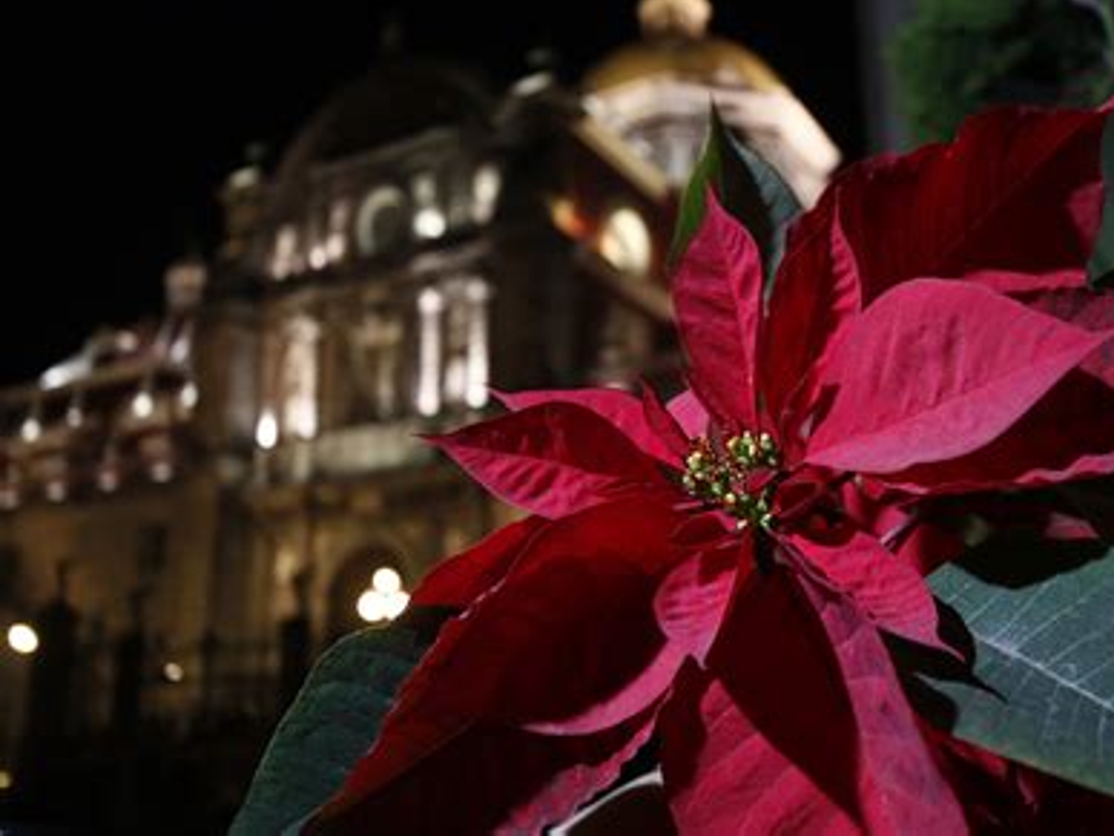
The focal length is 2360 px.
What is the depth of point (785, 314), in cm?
66.9
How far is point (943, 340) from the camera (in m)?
0.615
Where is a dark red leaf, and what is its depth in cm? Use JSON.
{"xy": [1058, 443], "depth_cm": 63.4}
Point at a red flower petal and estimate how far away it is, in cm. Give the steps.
Position in the image: (549, 665)
Edges: (343, 805), (676, 521)
Size in pixels = √((676 − 343)² + (805 − 521)²) = 438 px
Physical size ≈ 11.8 cm
Depth = focal length × physical size ÷ size in pixels = 2360 × 11.8 ÷ 438 = 63.6 cm
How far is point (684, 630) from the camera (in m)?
0.623
